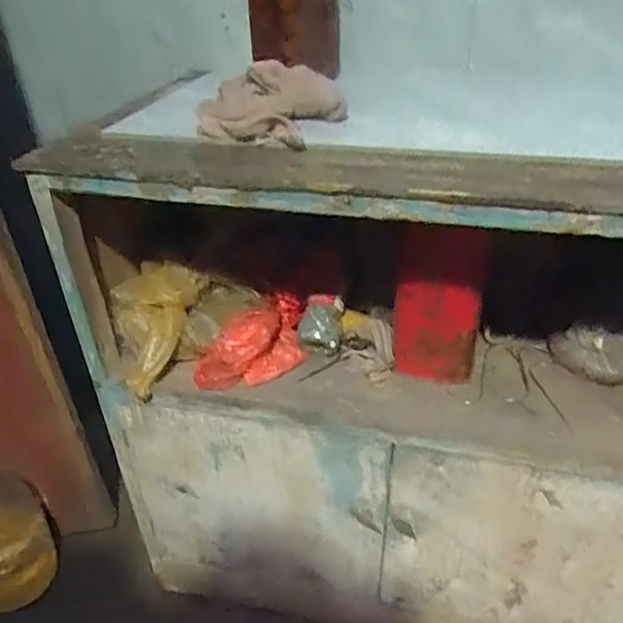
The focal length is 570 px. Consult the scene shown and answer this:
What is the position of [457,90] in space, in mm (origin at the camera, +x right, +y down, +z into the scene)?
(256, -386, 999)

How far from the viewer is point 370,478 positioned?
82.6cm

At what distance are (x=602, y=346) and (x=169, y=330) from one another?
0.630m

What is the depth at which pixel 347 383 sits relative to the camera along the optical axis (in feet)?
2.738

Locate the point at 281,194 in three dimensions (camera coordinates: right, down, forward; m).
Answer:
(-0.031, -0.120, 0.589)

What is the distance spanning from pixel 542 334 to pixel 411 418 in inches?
10.54

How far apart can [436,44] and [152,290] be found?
0.609 m

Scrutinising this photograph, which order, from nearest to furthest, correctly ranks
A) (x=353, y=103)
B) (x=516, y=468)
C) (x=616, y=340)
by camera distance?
(x=516, y=468)
(x=616, y=340)
(x=353, y=103)

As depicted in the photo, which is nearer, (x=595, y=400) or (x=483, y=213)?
(x=483, y=213)

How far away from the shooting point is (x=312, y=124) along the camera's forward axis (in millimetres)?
731

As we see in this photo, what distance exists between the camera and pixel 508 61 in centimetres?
97.9

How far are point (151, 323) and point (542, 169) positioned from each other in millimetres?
578

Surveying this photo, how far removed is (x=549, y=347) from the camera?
86.1 cm

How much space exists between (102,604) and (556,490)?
1104 mm

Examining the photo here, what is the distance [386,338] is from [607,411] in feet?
1.029

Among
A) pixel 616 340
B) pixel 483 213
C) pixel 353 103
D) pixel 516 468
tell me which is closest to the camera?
pixel 483 213

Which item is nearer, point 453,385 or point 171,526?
point 453,385

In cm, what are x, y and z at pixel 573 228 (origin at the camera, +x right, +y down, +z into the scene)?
(25.2, -7.9, 54.9)

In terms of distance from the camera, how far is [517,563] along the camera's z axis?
835 mm

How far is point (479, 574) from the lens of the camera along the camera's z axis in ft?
2.851

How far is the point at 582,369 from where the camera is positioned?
82.3cm

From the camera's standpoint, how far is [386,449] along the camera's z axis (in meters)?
0.784

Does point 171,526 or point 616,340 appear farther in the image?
point 171,526
